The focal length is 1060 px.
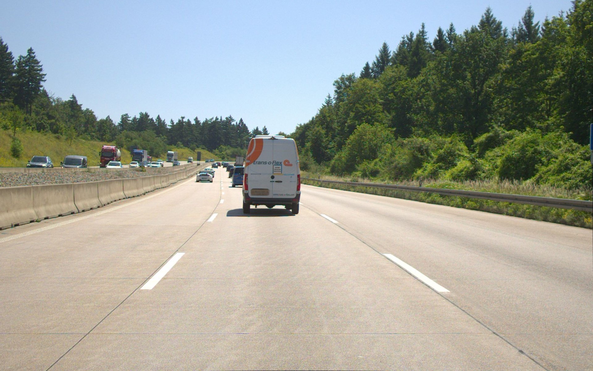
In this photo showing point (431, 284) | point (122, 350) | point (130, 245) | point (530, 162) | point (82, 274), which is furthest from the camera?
point (530, 162)

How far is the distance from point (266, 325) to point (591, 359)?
329cm

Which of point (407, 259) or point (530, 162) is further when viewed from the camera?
point (530, 162)

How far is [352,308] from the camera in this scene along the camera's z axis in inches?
470

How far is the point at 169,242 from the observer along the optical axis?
22.1m

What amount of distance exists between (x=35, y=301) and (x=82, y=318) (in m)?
1.60

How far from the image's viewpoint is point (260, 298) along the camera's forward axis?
12677 mm

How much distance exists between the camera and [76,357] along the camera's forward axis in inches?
339

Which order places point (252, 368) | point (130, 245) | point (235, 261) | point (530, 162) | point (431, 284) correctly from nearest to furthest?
point (252, 368) < point (431, 284) < point (235, 261) < point (130, 245) < point (530, 162)

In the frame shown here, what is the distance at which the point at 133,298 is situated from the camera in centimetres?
1254

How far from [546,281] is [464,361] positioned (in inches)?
267

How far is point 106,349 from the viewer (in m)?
9.05

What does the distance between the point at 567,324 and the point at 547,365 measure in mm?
2468

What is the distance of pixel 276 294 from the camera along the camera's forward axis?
42.8 ft

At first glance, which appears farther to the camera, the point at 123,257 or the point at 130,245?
the point at 130,245

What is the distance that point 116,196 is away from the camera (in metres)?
46.3

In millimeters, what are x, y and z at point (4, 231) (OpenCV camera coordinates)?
(-6954, 1182, 25349)

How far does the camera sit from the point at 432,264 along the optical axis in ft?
57.5

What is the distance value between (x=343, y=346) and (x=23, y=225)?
19647 millimetres

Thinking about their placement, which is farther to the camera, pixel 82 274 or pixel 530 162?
pixel 530 162

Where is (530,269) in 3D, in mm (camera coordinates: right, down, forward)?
(3704, 1371, 16609)

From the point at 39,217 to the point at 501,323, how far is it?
2107 centimetres

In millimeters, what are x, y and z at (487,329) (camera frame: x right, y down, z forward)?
(1879, 1422, 10293)
